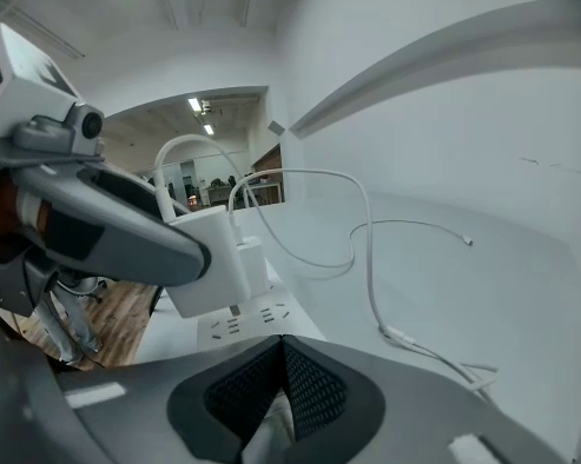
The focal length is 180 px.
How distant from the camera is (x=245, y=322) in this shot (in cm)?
12.8

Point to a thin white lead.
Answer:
(371, 286)

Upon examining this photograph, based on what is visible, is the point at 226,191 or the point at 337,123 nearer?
the point at 337,123

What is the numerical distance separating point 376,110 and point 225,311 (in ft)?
4.601

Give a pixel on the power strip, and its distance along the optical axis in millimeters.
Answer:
[249,323], 126 millimeters

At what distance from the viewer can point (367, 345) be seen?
125mm

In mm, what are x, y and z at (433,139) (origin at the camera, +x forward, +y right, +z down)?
(701, 706, -475)

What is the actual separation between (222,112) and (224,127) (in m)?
0.558

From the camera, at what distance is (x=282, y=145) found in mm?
2626

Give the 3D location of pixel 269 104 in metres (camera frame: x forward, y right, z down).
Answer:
(2.260, -0.291, -1.840)

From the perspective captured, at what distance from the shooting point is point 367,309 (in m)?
0.168

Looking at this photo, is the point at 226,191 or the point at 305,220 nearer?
the point at 305,220

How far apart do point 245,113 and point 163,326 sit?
20.687ft

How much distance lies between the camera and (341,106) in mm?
1370

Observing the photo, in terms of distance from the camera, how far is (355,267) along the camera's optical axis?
25.1 cm

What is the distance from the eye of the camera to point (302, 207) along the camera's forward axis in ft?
2.441

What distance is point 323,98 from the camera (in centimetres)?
131.3

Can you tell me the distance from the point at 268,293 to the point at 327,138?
190.1cm

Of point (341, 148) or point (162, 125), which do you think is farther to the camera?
point (162, 125)
